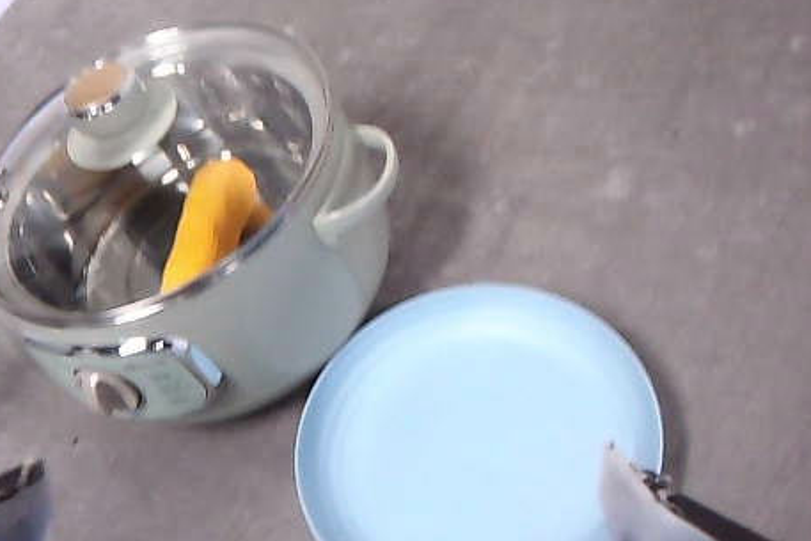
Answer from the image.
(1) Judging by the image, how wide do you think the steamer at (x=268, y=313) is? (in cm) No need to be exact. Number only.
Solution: 23
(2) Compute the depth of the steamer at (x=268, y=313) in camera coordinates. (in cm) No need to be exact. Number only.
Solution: 44
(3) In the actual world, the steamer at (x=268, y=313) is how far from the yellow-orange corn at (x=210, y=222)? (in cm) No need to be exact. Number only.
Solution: 10
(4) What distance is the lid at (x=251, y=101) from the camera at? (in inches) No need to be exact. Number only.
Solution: 21
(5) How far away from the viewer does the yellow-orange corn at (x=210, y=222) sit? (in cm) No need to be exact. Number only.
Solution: 51
